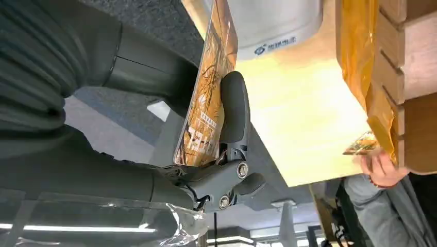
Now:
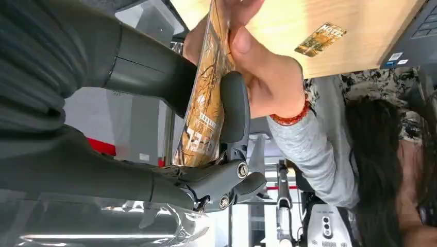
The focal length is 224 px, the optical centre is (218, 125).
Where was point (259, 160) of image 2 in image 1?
[288, 229]
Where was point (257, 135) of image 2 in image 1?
[283, 202]
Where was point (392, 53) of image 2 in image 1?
out of view
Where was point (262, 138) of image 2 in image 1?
[289, 205]
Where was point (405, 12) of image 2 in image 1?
out of view
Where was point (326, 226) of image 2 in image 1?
out of view
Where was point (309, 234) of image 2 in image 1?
out of view
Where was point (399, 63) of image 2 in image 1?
out of view
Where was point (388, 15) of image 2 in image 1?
out of view
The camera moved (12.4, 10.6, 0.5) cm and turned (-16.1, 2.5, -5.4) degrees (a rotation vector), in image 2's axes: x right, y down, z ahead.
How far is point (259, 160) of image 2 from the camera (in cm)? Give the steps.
In image 1: (288, 229)
Lens distortion: small
With the camera's turn undone = (288, 229) rotated by (16.1, -2.5, 5.4) degrees = (266, 164)
Parallax in x = 266 - 259 = 7 px, too small to triangulate
Depth by eye ≈ 356.9 cm
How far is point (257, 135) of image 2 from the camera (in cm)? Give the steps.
In image 1: (283, 202)
Lens distortion: small
With the camera's turn undone = (283, 202) rotated by (16.1, -2.5, 5.4) degrees = (265, 141)
Parallax in x = 265 - 257 = 8 px, too small to triangulate
Depth by eye ≈ 362.3 cm
